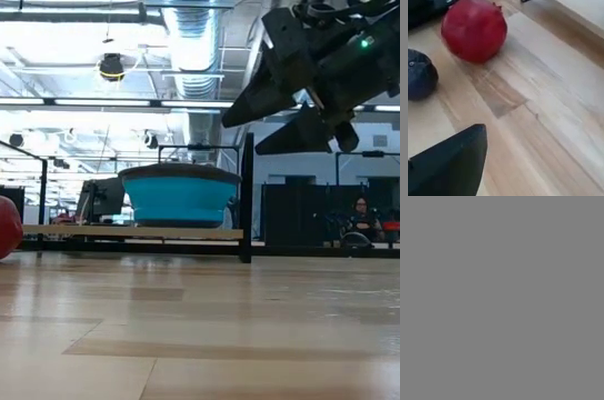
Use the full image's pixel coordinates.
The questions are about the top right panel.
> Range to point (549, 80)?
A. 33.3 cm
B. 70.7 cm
A
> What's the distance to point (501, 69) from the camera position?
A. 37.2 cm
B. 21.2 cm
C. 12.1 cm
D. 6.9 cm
A
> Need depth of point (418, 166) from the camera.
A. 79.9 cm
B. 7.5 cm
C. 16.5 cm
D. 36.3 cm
B
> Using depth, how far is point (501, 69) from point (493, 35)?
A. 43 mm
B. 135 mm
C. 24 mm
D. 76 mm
A
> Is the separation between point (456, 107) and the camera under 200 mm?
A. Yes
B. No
B
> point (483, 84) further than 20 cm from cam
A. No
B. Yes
B
